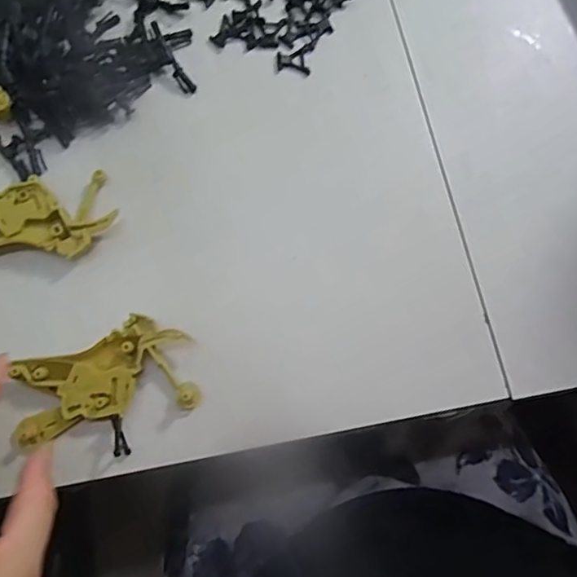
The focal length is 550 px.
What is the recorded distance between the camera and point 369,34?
1.128ft

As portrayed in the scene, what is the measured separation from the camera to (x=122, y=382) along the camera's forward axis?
283 mm

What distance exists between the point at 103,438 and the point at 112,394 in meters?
0.026

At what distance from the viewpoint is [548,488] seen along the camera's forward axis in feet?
1.567

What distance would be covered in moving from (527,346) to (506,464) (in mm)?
194

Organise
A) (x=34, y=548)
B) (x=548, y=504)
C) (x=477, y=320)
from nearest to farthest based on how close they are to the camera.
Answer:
1. (x=34, y=548)
2. (x=477, y=320)
3. (x=548, y=504)

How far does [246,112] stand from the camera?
336mm

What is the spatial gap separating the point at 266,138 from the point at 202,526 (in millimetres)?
324

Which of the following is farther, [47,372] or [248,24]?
[248,24]

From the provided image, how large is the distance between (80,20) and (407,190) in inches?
8.91

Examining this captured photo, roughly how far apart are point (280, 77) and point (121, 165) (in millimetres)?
114

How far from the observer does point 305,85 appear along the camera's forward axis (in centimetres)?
33.8

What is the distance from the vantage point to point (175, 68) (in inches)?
12.91

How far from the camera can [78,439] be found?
28.7cm

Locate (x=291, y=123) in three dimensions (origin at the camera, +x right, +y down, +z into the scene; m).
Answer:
(0.002, -0.103, 0.337)

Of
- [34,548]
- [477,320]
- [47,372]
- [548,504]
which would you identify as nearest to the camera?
[34,548]

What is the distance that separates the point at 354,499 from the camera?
0.444 meters

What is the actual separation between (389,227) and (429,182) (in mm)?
36

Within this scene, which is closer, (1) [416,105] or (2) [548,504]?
(1) [416,105]

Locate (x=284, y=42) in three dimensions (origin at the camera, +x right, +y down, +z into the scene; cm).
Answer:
(-0.2, -15.6, 34.1)

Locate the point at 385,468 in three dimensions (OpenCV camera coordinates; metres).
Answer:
(0.077, 0.142, 0.452)

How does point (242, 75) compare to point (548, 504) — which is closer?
point (242, 75)

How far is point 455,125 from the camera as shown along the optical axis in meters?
0.334
